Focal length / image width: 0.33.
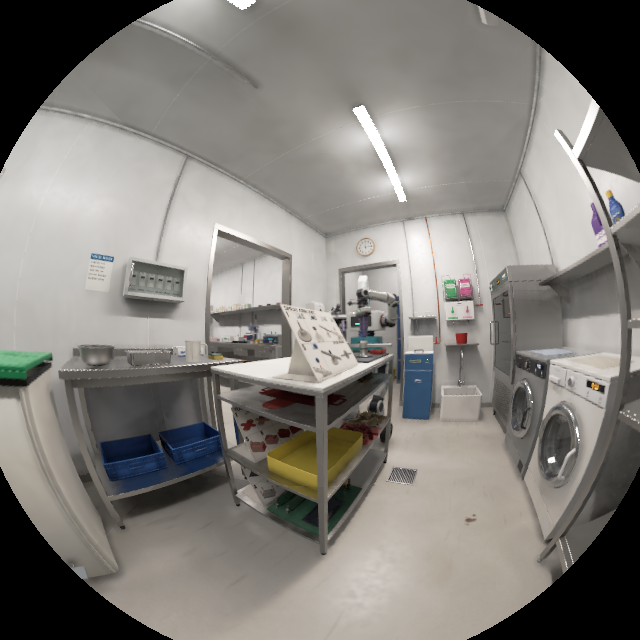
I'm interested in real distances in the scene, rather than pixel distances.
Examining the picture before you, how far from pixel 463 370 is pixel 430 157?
8.330 ft

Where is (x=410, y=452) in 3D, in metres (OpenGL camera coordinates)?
(0.783, -1.146, -1.471)

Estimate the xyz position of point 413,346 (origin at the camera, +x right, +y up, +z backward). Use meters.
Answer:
(1.184, -0.336, -2.496)

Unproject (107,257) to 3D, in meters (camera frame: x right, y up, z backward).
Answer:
(-1.445, 0.425, -0.876)

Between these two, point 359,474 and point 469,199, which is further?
point 469,199

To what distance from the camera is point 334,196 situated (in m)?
2.33

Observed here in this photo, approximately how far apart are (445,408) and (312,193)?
9.722 feet

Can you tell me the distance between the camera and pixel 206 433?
1321mm

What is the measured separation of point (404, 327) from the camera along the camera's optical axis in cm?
275.8

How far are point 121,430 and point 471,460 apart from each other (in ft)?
8.61

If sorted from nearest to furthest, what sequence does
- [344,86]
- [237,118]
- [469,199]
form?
[344,86]
[237,118]
[469,199]

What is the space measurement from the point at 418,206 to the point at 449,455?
2.91m

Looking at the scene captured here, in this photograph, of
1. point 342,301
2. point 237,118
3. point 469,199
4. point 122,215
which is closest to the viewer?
point 122,215

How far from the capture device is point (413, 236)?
2.71 m

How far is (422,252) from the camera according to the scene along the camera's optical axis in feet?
8.68

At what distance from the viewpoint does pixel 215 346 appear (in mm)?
4341

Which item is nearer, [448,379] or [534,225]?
[534,225]

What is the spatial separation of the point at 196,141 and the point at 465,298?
11.364 feet

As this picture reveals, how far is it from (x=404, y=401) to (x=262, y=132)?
312.0 centimetres

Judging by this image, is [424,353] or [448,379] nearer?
[424,353]

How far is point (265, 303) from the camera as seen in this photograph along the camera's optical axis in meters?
4.17

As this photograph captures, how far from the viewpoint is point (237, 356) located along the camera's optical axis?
4593 millimetres

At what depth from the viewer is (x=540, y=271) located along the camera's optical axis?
3.672 feet
